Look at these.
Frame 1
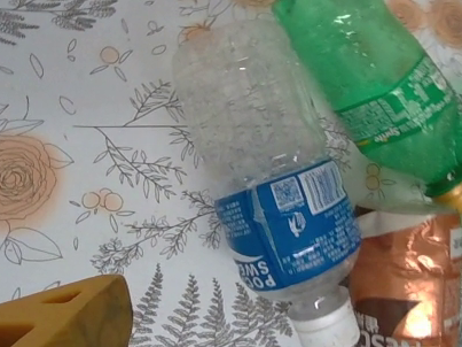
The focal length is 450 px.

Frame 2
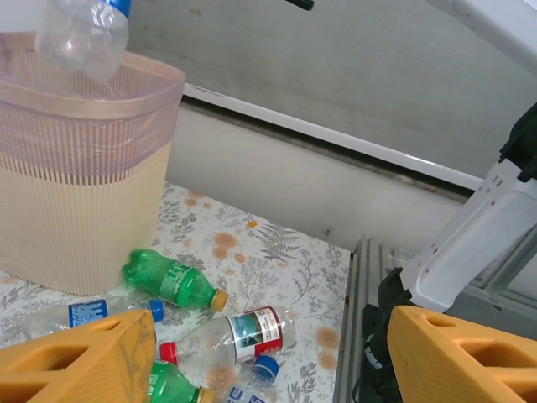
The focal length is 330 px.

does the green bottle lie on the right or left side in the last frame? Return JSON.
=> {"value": "left"}
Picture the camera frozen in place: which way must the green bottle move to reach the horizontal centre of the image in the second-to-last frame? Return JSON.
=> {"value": "left"}
